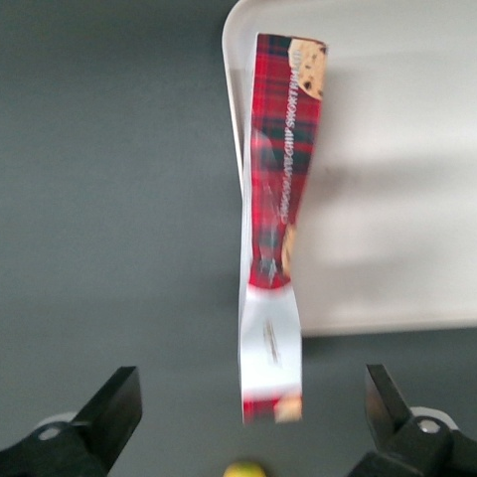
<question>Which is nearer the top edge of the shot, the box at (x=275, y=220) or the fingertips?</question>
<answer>The box at (x=275, y=220).</answer>
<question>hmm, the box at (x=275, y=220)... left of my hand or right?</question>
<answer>Right.</answer>
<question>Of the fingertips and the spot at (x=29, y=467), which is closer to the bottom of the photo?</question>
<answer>The spot at (x=29, y=467).</answer>
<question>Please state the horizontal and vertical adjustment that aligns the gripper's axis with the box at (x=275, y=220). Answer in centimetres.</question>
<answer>1.1 centimetres right / 5.5 centimetres up.</answer>
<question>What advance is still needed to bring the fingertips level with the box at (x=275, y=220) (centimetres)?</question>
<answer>6.8 centimetres.</answer>
